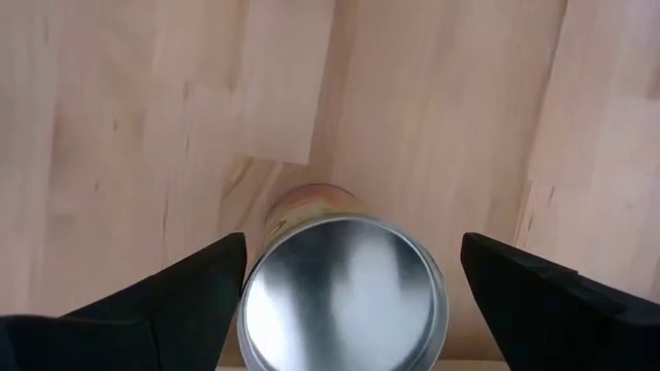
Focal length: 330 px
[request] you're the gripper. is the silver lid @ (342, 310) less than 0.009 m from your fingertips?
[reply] No
